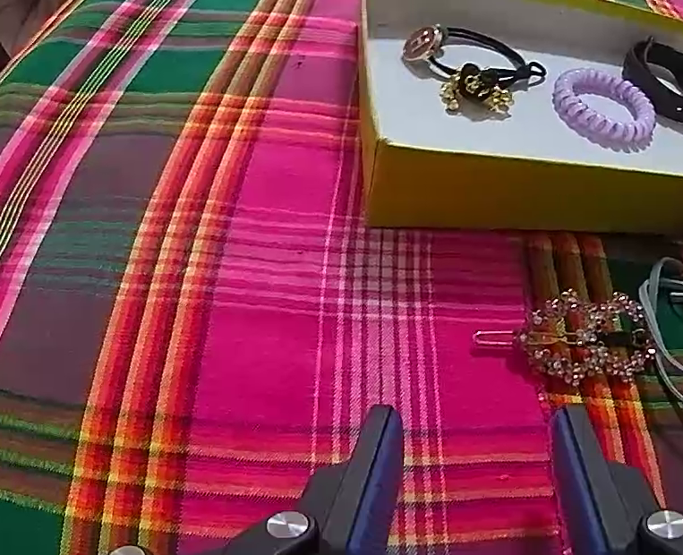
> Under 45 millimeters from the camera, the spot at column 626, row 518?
No
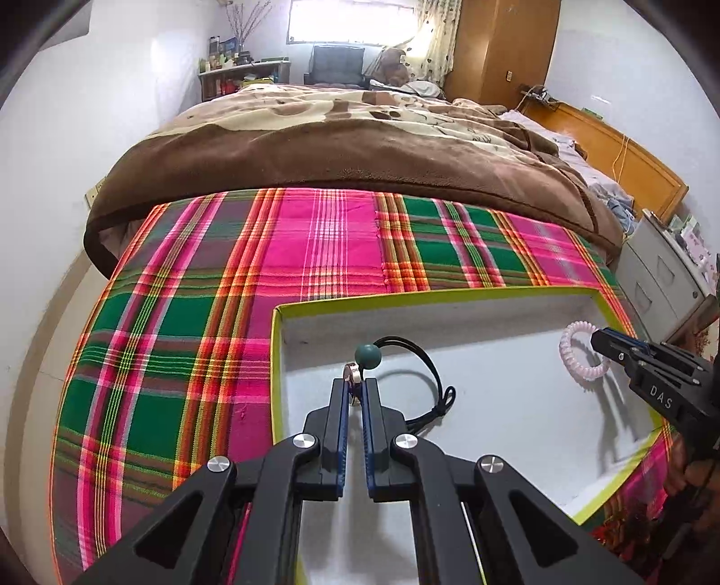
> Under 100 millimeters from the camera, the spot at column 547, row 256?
No
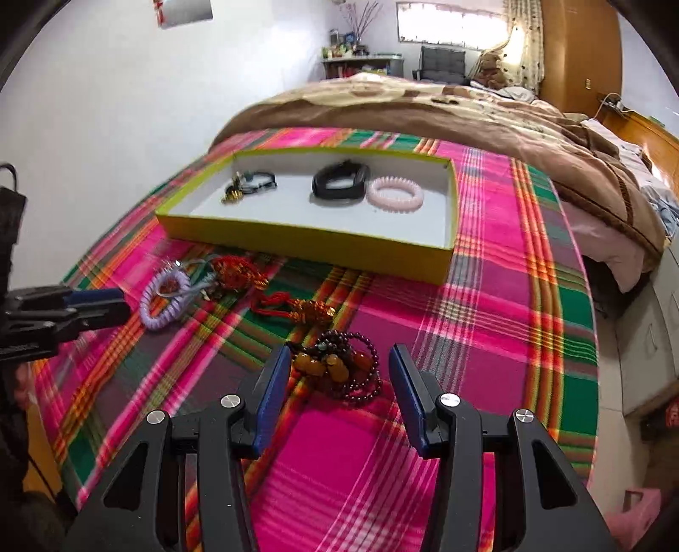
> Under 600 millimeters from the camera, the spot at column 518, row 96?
No
